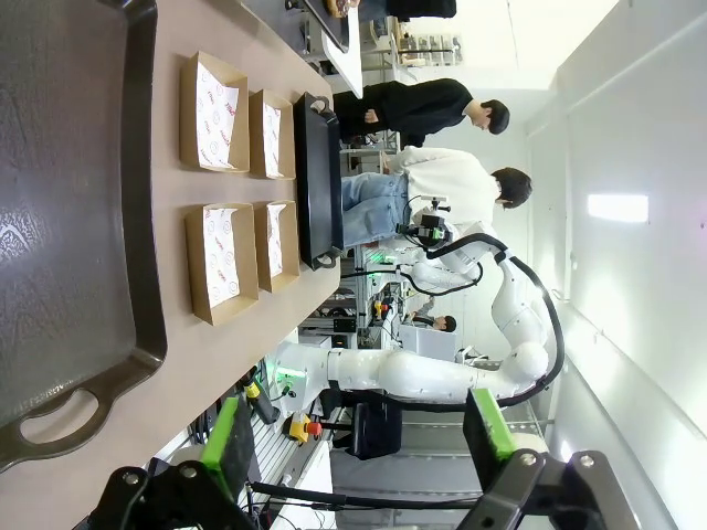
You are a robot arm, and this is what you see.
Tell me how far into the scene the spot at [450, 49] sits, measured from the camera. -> 399.6 cm
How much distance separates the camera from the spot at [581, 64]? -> 317.2 cm
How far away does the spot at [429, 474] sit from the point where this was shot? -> 385.0 cm
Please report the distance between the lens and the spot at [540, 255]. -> 448.3 cm
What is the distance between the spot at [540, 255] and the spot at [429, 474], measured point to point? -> 284.3 cm
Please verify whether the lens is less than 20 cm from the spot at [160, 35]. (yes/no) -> no
